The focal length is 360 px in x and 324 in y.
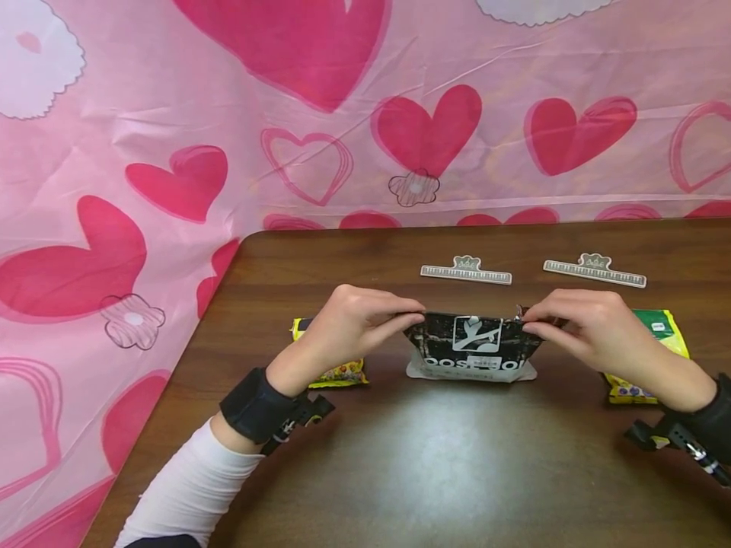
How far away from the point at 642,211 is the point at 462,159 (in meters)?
0.352

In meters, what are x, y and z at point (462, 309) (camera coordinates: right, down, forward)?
(0.150, 0.061, 0.537)

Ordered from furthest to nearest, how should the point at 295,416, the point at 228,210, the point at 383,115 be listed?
the point at 228,210 → the point at 383,115 → the point at 295,416

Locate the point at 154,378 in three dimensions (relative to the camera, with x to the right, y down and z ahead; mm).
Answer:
(-284, 157, 520)

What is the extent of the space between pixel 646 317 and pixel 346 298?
0.425m

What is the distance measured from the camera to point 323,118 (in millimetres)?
512

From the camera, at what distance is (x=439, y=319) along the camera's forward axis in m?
0.379

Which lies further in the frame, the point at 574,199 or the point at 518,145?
the point at 574,199

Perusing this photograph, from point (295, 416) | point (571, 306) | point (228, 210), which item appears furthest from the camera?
point (228, 210)

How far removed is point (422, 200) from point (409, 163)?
0.276 feet

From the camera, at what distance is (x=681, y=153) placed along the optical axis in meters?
0.494

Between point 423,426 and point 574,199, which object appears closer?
point 423,426

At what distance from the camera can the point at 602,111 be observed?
46.2 centimetres

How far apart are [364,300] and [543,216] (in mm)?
456

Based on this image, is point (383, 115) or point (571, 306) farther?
point (383, 115)

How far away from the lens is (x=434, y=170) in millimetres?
566

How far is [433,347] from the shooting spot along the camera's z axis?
40.7 cm

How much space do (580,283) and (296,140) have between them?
1.648 feet

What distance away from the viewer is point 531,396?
436 millimetres

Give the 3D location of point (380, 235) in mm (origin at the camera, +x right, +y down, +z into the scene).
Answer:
(30, -83, 686)

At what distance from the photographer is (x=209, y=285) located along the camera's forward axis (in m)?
0.633

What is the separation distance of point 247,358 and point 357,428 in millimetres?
209

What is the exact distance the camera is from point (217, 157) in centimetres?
56.5
